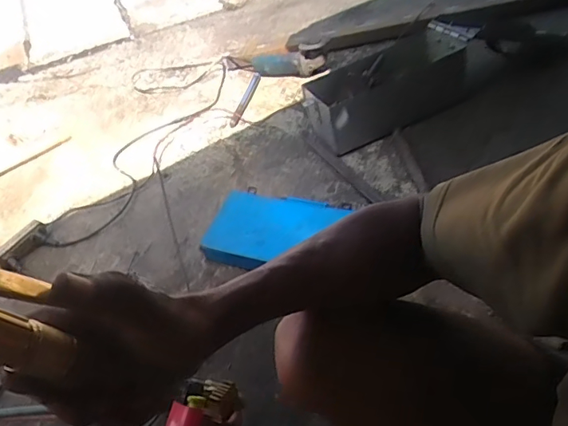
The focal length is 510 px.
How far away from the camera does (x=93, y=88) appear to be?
5.829 ft

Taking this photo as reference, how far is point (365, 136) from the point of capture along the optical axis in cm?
109.9

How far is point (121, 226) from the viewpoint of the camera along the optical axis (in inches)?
43.55

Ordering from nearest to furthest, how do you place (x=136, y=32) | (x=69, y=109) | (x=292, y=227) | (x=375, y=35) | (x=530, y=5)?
(x=292, y=227), (x=530, y=5), (x=375, y=35), (x=69, y=109), (x=136, y=32)

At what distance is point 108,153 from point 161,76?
0.436 m

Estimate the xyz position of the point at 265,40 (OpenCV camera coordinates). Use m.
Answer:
(-0.061, -0.561, 1.650)

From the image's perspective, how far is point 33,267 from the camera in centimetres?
104.8

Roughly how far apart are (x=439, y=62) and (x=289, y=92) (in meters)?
0.438

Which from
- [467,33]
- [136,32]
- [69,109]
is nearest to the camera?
[467,33]

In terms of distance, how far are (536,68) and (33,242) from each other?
3.729 ft

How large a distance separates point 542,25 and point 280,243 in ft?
2.657

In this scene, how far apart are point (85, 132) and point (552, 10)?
1.296 meters

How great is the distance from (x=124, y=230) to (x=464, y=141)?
739mm

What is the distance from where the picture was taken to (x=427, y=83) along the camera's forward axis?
1.078 meters

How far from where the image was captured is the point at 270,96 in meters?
1.386

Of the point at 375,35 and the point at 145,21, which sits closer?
the point at 375,35

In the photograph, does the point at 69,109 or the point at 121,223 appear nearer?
the point at 121,223

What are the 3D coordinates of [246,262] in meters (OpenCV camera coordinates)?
(-0.069, 0.091, 0.930)

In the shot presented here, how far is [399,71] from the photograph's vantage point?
1.100m

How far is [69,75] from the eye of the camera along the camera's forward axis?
6.373 ft

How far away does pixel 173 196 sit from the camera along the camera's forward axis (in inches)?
44.43

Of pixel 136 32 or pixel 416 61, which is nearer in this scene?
pixel 416 61

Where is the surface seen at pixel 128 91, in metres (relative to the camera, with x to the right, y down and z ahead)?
(-0.519, -0.404, 1.688)
